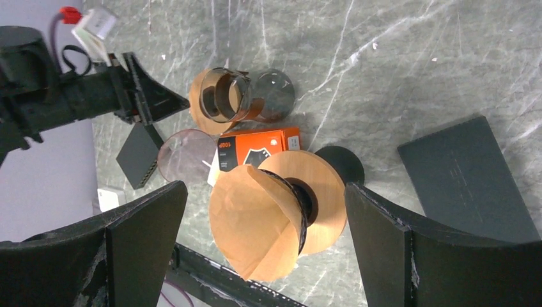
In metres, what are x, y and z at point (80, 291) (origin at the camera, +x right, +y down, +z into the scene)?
(-0.050, 0.036, 0.070)

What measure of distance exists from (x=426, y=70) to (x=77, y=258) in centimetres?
39.3

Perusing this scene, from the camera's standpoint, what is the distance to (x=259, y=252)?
0.822 ft

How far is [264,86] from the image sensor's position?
397 mm

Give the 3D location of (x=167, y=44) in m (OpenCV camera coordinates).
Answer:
(-0.231, -0.228, 0.584)

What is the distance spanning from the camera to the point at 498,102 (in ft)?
1.046

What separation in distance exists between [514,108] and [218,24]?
46.1 centimetres

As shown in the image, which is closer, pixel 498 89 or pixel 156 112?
pixel 498 89

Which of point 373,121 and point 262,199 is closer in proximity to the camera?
point 262,199

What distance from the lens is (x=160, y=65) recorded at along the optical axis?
0.604 meters

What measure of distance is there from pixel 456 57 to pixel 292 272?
42.5 centimetres

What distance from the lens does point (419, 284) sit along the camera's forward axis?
0.073 m

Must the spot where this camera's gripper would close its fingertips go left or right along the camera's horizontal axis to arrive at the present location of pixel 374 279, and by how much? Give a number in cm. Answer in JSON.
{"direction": "right", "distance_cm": 4.4}

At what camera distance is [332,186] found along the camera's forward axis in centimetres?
28.8

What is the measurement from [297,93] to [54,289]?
0.416 m

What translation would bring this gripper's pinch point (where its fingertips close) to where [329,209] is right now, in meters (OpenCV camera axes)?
(0.062, 0.042, 0.144)

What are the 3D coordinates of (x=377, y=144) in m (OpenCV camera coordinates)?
(0.145, -0.011, 0.396)

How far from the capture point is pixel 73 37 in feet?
2.421

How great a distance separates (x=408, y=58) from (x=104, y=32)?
0.398m

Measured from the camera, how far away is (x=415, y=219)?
9.1 cm

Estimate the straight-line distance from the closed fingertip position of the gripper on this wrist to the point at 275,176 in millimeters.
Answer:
99

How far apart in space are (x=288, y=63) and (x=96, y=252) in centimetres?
41.5

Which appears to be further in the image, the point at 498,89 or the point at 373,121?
the point at 373,121

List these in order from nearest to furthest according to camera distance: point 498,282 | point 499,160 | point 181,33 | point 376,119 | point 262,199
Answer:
point 498,282
point 262,199
point 499,160
point 376,119
point 181,33

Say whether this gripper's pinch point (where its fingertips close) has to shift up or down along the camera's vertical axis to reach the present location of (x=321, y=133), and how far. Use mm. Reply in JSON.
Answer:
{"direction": "up", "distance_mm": 48}

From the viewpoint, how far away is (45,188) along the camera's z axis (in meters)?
0.744

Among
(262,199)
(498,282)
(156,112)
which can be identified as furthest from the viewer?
(156,112)
